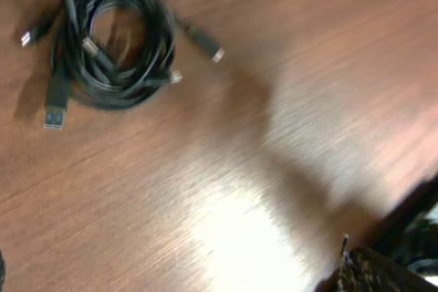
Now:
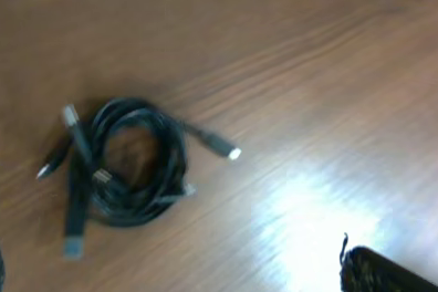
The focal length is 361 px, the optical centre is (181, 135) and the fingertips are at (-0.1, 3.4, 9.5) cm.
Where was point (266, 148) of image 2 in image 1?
[249, 55]
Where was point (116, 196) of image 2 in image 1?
[103, 72]
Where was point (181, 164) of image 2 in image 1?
[168, 52]
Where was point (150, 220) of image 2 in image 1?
[133, 106]
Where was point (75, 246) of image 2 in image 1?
[57, 118]
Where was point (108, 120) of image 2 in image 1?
out of view
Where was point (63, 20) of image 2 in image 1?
out of view
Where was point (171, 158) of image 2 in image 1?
[159, 44]
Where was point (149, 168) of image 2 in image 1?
[135, 53]
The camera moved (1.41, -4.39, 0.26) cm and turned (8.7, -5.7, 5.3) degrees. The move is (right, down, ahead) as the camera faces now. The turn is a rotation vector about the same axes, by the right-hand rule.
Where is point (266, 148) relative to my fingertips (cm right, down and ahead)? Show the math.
Same point in image 1: (249, 55)
Lens distortion: small
Corrected for the turn = (249, 55) rotated by (-8.7, 5.7, -5.3) degrees = (280, 102)
Disparity in y = 102 − 148 = -46 px
Pixels from centre = 102 − 135 = -33 px
Depth = (focal length × move down − pixels from centre × move ahead) ÷ disparity = (361 × (-4.39) − (-33) × 0.26) ÷ (-46) = (-1584.79 − (-8.58)) ÷ (-46) = -1576.21 ÷ (-46) = 34.3 cm
Right of the camera = (x − centre x) × depth ÷ focal length = (266 − 181) × 34.3 ÷ 361 = 8.1 cm
Down from the camera = (y − centre y) × depth ÷ focal length = (148 − 135) × 34.3 ÷ 361 = 1.2 cm
From the fingertips = (right, down, depth) − fingertips = (8.1, 1.2, 34.3) − (-0.1, 3.4, 9.5) = (8.2, -2.2, 24.8) cm
Between the fingers? no
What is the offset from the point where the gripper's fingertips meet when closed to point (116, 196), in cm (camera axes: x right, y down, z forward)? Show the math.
Same point in image 1: (103, 72)
Lens distortion: small
Corrected for the turn = (103, 72) rotated by (-8.7, 5.7, -5.3) degrees = (138, 134)
Disparity in y = 134 − 196 = -62 px
Pixels from centre = 134 − 135 = -1 px
Depth = (focal length × move down − pixels from centre × move ahead) ÷ disparity = (361 × (-4.39) − (-1) × 0.26) ÷ (-62) = (-1584.79 − (-0.26)) ÷ (-62) = -1584.53 ÷ (-62) = 25.6 cm
Right of the camera = (x − centre x) × depth ÷ focal length = (116 − 181) × 25.6 ÷ 361 = -4.6 cm
Down from the camera = (y − centre y) × depth ÷ focal length = (196 − 135) × 25.6 ÷ 361 = 4.3 cm
From the fingertips = (right, down, depth) − fingertips = (-4.6, 4.3, 25.6) − (-0.1, 3.4, 9.5) = (-4.5, 0.9, 16.1) cm
Between the fingers? no
